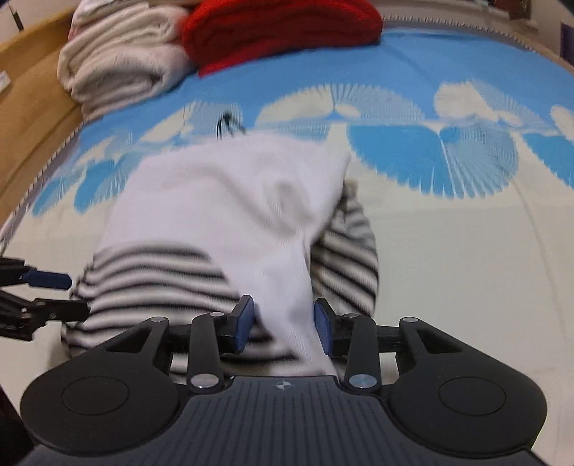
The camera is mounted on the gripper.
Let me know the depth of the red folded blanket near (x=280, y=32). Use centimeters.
I'd say 56.4 cm.
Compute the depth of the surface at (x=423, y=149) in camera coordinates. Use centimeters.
The surface at (x=423, y=149) sits about 29.2 cm away.
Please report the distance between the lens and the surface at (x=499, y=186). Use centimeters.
It's roughly 23.2 cm from the lens.
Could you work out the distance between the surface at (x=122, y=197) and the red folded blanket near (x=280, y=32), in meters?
The distance is about 0.623 m.
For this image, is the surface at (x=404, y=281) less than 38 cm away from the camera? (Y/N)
Y
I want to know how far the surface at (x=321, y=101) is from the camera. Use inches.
The camera is 16.2 in from the surface at (x=321, y=101).
